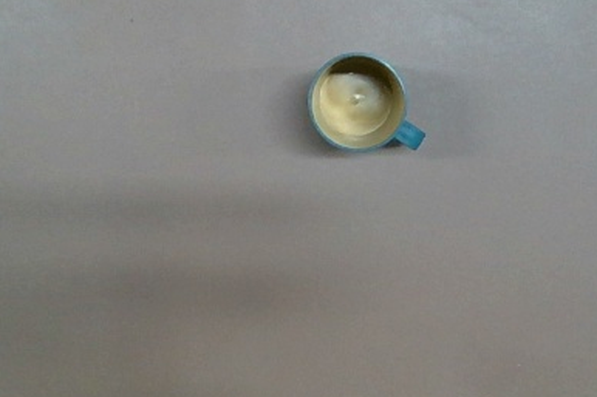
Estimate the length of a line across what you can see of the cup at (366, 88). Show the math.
True size ≈ 9.0 cm
Endpoints: (366, 54), (366, 150)
Size in pixels = 150 - 54 = 96 px
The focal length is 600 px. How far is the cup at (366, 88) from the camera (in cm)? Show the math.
Depth = focal length * true size / size in pixels = 600 * 9.0 / 96 = 56.2 cm
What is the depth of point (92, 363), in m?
0.66
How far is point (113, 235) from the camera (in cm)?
63.0
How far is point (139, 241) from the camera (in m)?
0.63
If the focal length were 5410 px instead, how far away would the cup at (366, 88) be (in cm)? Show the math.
Depth = focal length * true size / size in pixels = 5410 * 9.0 / 96 = 507.2 cm
